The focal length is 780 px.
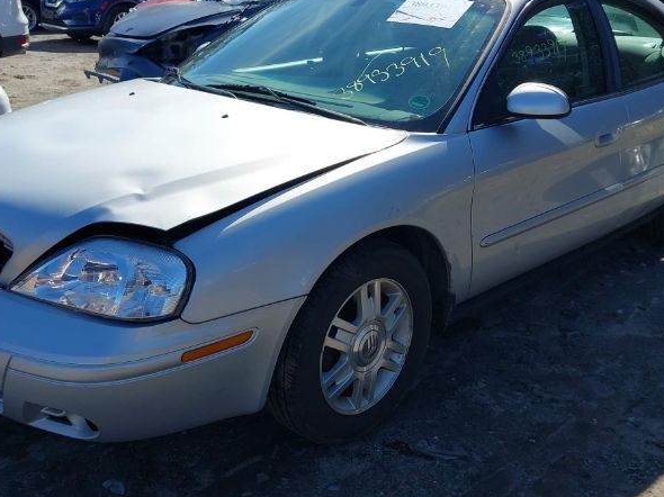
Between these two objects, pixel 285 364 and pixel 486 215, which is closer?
pixel 285 364

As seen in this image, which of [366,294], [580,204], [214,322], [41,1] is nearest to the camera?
[214,322]

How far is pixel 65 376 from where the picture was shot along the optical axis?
2167 mm

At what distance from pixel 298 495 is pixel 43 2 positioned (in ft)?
47.3

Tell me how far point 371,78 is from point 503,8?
0.66m

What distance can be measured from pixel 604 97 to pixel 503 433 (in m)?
1.72

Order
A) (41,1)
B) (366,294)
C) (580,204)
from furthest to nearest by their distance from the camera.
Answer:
(41,1) > (580,204) > (366,294)

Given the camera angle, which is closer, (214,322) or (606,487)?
(214,322)

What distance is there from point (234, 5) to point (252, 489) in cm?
709

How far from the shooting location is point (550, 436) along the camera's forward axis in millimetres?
3060

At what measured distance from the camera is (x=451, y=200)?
9.65ft

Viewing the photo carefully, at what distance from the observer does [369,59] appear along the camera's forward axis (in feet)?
10.9

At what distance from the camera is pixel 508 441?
9.91 ft

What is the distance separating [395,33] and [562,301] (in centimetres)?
175

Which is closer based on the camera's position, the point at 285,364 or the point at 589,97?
the point at 285,364

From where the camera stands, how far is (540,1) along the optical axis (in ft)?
11.4

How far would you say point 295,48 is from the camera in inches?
141

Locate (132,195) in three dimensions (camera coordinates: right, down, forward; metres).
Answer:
(-0.62, -0.17, 2.39)

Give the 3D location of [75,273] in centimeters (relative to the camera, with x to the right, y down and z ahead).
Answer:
(-75, 7, 227)

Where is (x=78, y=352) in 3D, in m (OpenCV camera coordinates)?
(-0.71, 0.29, 2.17)

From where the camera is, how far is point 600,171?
3731 millimetres

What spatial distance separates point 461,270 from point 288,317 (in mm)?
945

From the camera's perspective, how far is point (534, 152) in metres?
3.29
